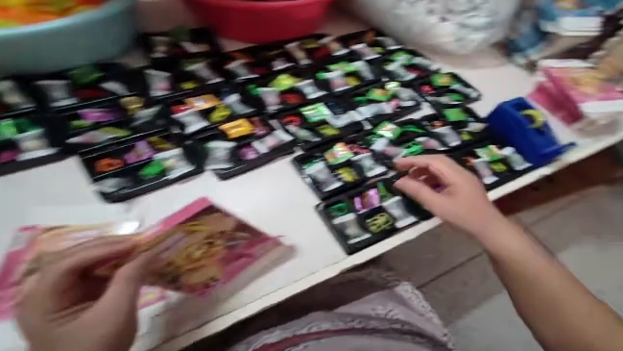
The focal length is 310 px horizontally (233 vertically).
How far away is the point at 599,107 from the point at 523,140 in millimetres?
181

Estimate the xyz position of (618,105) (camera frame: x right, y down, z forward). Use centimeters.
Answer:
(54.7, -16.6, 43.7)

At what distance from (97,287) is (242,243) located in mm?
107

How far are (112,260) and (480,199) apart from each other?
1.019 feet

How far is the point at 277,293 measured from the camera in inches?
14.30

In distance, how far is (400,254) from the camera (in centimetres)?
101.1

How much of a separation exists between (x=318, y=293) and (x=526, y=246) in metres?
0.306

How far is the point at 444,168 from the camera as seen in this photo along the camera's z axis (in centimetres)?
27.9

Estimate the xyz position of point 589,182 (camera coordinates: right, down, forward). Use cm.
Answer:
(80.4, 2.9, 73.9)

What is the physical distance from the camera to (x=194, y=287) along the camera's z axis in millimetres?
337

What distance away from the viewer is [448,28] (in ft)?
1.783

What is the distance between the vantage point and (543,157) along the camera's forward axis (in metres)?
0.416

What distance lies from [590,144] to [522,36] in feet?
1.059

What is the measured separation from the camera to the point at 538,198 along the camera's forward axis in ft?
3.057

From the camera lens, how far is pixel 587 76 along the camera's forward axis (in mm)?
466

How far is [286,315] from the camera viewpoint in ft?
1.378

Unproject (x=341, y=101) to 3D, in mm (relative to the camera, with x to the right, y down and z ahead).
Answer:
(52, -165, 511)

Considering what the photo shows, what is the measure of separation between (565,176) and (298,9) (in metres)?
0.896
